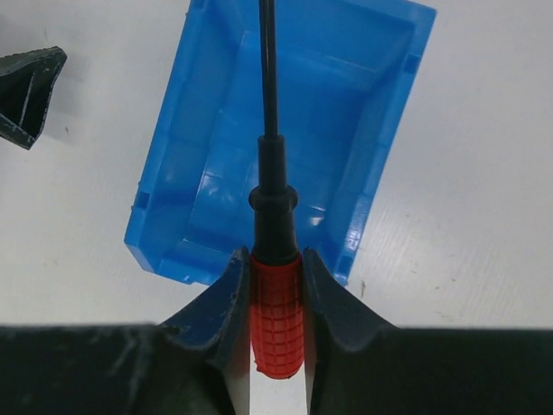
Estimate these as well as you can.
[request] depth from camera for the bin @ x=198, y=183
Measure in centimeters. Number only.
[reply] 36.4
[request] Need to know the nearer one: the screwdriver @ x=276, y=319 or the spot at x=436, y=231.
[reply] screwdriver @ x=276, y=319
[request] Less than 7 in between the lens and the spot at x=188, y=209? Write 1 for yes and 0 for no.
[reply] 0
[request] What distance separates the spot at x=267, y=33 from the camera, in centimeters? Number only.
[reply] 11.2
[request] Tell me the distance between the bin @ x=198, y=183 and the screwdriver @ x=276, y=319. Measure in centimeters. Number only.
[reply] 25.4
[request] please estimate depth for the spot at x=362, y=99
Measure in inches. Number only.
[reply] 14.0
